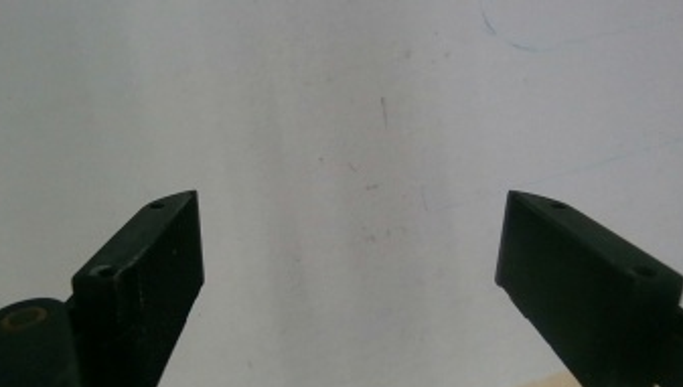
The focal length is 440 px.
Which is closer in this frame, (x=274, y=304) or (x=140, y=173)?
(x=140, y=173)

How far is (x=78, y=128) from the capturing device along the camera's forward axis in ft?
0.629

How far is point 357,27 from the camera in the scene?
0.220 metres

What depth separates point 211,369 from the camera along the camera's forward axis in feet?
0.724

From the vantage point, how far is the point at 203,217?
0.211 meters

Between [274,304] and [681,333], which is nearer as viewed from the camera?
[681,333]

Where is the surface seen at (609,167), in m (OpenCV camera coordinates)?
(0.156, -0.015, 0.268)

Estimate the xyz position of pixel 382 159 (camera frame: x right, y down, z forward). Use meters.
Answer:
(0.021, -0.018, 0.231)

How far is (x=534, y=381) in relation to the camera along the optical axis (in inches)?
10.74

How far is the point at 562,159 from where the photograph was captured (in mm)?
259

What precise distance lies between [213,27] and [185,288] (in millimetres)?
152

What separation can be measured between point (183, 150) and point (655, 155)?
0.890ft

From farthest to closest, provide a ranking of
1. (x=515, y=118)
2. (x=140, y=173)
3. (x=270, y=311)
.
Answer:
(x=515, y=118) > (x=270, y=311) > (x=140, y=173)

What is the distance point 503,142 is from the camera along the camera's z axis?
0.248m

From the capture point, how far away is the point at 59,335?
5.8cm

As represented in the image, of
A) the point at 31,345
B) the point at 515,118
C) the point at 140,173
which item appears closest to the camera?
the point at 31,345

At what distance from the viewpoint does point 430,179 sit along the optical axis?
240 mm

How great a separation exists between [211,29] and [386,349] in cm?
18.9

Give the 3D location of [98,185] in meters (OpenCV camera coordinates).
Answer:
(-0.113, -0.004, 0.197)

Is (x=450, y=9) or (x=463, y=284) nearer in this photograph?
(x=450, y=9)

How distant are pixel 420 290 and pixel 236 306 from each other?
0.100 metres

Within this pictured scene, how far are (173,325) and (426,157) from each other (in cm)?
17.9

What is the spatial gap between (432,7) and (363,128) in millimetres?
72
